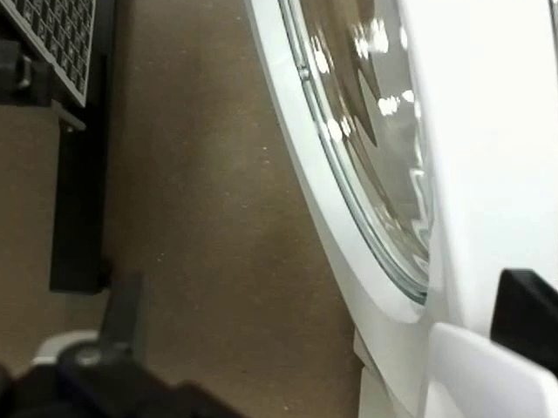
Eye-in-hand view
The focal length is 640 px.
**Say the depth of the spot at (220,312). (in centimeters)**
92.7 cm

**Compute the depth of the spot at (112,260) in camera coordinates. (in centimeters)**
92.1 cm

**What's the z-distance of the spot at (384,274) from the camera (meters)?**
0.470 m

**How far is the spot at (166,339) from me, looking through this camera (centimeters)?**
92.0 cm

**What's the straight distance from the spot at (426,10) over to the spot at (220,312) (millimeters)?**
769 mm

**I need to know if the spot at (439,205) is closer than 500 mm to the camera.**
yes

